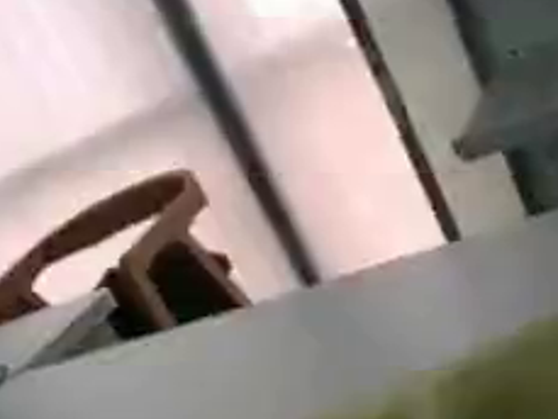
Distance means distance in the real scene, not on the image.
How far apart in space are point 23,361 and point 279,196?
3.835 ft

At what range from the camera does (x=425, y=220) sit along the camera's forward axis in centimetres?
189.9

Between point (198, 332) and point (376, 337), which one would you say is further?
point (198, 332)

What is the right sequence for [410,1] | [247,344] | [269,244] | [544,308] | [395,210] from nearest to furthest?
1. [544,308]
2. [247,344]
3. [410,1]
4. [395,210]
5. [269,244]

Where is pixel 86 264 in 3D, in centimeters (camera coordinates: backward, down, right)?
(-221.9, 14.9, -49.1)

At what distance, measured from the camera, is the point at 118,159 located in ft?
7.330

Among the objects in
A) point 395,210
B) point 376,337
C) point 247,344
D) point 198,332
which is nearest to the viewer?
point 376,337

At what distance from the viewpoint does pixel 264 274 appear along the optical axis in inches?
86.06

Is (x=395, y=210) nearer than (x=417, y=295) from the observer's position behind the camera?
No

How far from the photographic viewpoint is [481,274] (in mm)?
537

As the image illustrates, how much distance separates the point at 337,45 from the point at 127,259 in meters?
0.645

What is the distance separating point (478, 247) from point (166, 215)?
1228 millimetres

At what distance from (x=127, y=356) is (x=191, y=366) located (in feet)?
0.390

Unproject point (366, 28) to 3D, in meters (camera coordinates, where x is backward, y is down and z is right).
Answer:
(-1.043, -0.228, 0.115)

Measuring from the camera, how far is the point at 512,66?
1363mm

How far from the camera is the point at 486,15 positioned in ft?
4.669

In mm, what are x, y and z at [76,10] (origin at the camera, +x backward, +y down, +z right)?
(-2094, -469, -470)

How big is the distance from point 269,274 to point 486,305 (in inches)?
66.88

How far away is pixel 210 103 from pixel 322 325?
1459 millimetres

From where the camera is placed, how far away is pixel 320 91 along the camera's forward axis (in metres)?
1.881

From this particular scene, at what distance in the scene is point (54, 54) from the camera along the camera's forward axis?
2.176 m

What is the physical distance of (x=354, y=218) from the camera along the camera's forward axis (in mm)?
1985

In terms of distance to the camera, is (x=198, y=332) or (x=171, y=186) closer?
(x=198, y=332)
